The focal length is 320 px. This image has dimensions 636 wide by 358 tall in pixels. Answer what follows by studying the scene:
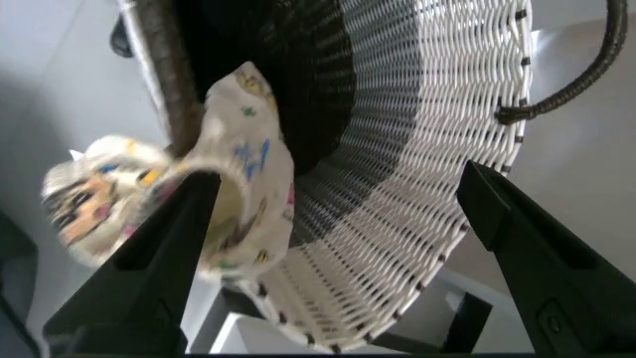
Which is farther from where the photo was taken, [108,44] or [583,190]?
[583,190]

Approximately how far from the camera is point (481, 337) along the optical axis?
92.6cm

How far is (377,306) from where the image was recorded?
0.301 m

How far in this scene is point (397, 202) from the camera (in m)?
0.382

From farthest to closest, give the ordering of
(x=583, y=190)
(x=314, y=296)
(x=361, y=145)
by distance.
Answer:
(x=583, y=190), (x=361, y=145), (x=314, y=296)

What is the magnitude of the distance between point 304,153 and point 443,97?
0.255 metres

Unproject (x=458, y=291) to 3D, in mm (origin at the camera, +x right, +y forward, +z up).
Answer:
(449, 998, -350)

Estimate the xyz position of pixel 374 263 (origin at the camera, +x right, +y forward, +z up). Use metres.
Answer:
(0.063, 0.341, -0.088)

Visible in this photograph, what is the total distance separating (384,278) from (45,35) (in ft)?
1.948

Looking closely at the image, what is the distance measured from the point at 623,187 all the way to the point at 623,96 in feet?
0.703

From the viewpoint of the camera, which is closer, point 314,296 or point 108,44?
point 314,296

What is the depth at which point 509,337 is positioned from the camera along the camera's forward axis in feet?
2.833

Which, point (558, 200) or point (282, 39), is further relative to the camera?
point (558, 200)

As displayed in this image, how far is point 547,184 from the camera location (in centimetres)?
78.5

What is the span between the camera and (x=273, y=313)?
0.743 feet

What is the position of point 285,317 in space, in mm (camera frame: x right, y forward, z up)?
(-21, 237, -102)

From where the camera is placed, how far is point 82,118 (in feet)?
1.709

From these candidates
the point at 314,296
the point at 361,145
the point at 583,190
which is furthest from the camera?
the point at 583,190

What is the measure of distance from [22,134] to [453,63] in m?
0.627

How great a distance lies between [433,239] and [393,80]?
0.819ft

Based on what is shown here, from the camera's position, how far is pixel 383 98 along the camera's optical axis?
1.576ft

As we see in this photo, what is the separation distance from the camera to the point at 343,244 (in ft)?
1.257

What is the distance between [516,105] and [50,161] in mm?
655
